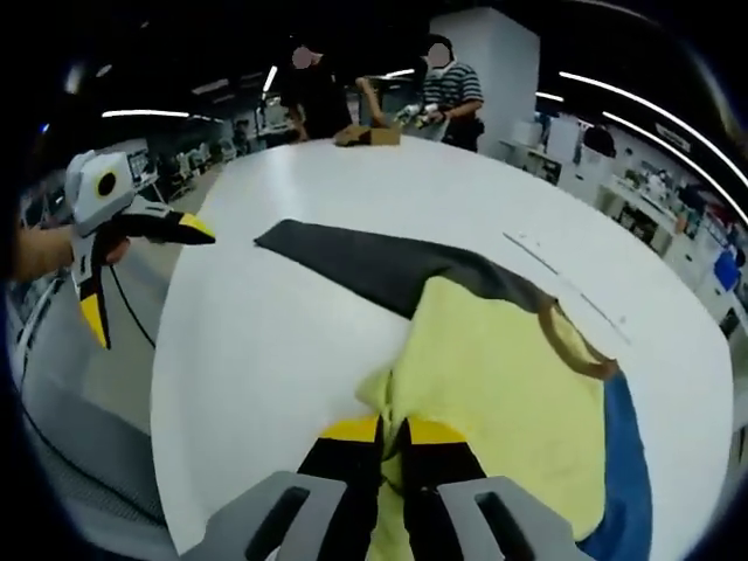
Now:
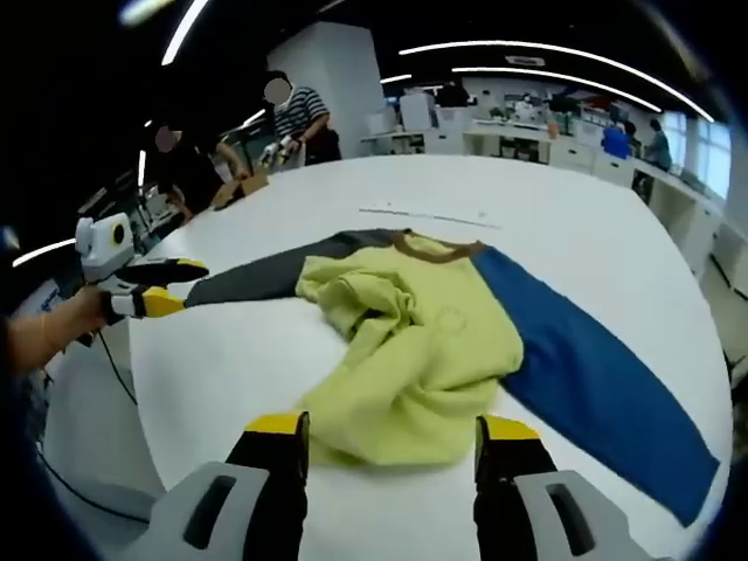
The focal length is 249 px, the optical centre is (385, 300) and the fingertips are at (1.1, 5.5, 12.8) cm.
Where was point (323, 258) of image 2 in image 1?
[458, 288]
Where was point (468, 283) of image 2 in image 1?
[590, 414]
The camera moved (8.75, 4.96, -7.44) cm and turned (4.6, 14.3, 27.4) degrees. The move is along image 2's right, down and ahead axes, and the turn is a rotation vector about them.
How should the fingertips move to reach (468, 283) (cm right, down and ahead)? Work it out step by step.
Match in image 1: (590, 414)
Lens distortion: too large to triangulate
Depth ≈ 26.5 cm
Right of the camera ≈ 9.1 cm
Down from the camera ≈ -1.9 cm
From the fingertips = (right, down, depth) − fingertips = (9.1, -1.9, 26.5) − (1.1, 5.5, 12.8) = (8.0, -7.4, 13.7) cm
Between the fingers? no
